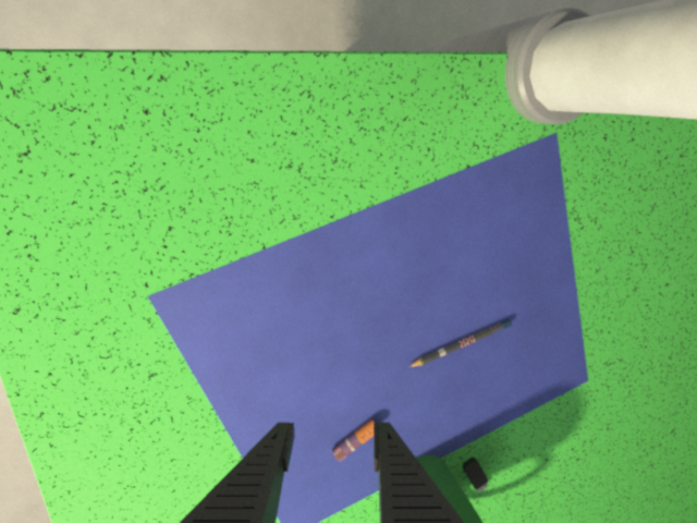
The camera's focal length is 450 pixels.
How much larger is the depth of the pencil near (462,343) than that of the surface at (284,150) in cm? Reply in plain English.
Answer: 9.4 centimeters.
What distance separates the battery near (354,440) from the camera in cm? Reply in plain English.
Answer: About 44.1 centimeters.
How far away does the plug near (475,474) sit from the point where this was shot in cm? Reply in plain English.
Answer: Somewhere near 50.8 centimeters.
What is the range offset of the surface at (28,451) behind the surface at (57,113) in cm? Reply in plain English.
Answer: 6.7 centimeters more distance.
